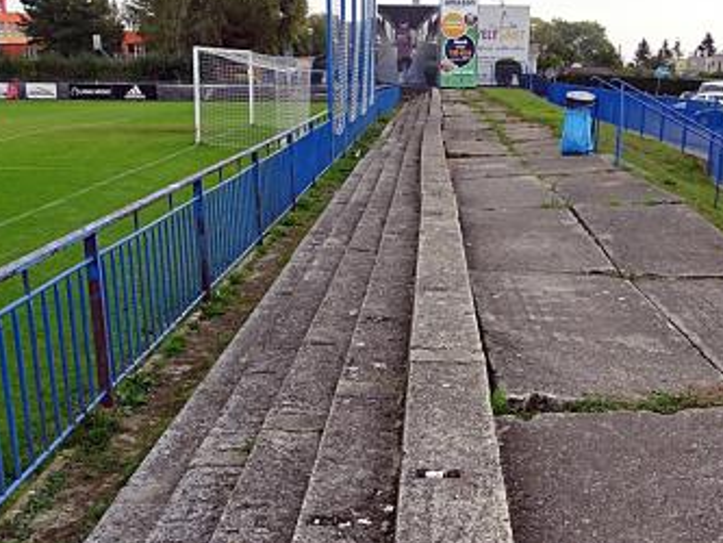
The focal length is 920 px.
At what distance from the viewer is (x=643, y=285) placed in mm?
7819

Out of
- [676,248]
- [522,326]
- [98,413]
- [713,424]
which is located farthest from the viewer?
[676,248]

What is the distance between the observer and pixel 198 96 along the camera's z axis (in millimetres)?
26218

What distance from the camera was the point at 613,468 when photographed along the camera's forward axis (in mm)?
4093

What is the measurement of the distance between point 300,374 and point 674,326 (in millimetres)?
2741

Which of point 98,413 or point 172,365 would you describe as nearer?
point 98,413

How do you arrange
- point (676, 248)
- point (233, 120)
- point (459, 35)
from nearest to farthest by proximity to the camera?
point (676, 248)
point (233, 120)
point (459, 35)

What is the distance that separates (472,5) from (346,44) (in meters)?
37.9

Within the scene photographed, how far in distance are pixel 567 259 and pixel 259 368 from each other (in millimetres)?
3914

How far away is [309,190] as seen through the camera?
14.6m

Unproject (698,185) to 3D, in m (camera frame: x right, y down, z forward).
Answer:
(6.47, -1.65, 17.28)

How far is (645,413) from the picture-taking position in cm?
473

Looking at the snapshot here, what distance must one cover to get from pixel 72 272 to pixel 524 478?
270 cm

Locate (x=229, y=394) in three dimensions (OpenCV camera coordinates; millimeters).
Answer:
(-812, 759, 5710)

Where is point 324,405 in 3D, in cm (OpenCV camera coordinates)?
(-20, 75, 514)

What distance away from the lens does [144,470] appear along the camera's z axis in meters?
4.60

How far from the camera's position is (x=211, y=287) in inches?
323

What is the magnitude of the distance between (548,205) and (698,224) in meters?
2.27

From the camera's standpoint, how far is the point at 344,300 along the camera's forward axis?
301 inches

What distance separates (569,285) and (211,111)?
24060 millimetres

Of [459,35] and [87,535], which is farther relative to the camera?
[459,35]

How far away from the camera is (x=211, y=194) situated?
8.21m

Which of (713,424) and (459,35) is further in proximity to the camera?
(459,35)
